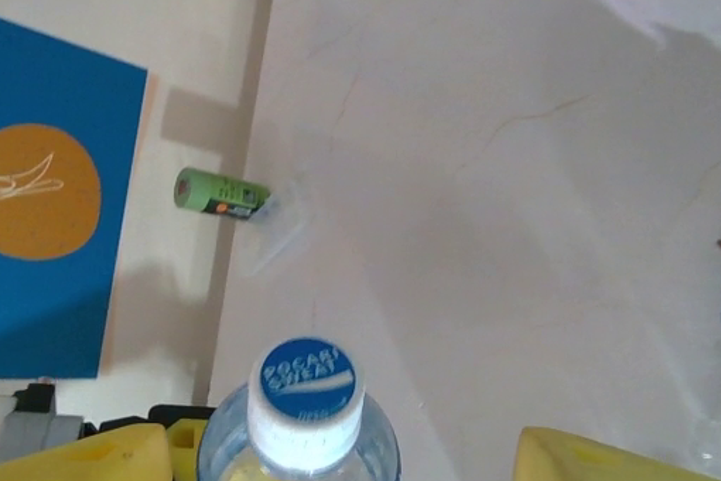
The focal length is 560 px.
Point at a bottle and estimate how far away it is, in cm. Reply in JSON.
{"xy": [299, 461], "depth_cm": 14.1}
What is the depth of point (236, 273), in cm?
73.0
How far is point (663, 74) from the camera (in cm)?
36.5
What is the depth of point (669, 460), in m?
0.33
